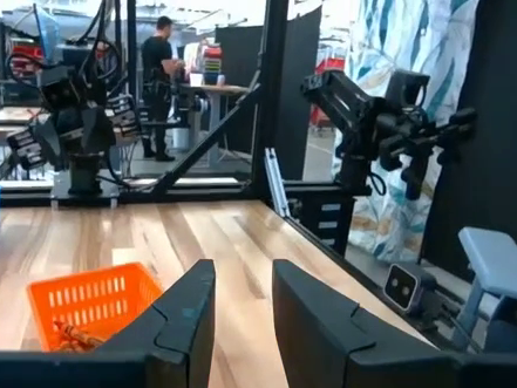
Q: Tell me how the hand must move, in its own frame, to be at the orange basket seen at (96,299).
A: left 12.9 centimeters, down 15.9 centimeters and forward 23.6 centimeters
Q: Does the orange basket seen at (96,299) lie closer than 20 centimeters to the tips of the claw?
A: nope
